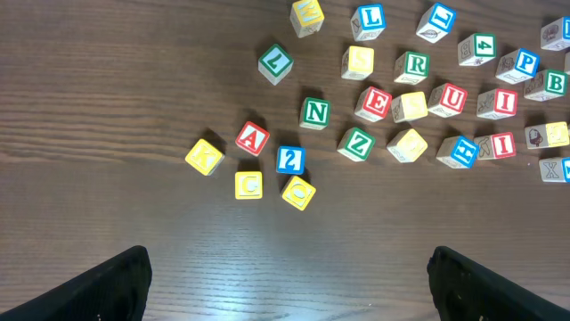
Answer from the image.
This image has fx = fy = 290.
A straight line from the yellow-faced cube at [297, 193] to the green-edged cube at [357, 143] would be 0.09 m long.
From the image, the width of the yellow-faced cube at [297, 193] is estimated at 0.03 m.
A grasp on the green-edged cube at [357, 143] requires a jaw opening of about 0.04 m.
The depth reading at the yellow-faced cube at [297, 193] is 0.33 m.
